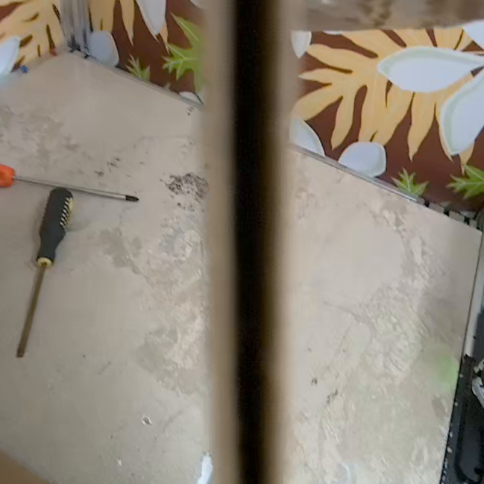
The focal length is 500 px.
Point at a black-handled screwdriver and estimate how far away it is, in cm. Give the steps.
Position in the image: (60, 200)
Endpoints: (20, 357), (63, 189)
Size in the image = √((63 - 20)² + (357 - 189)²) = 173 px
True size ≈ 18.4 cm
Depth = focal length · true size / size in the image = 500 · 18.4 / 173 = 53.2 cm
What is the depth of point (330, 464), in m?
0.439
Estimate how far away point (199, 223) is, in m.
0.612
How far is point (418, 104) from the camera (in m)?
0.696
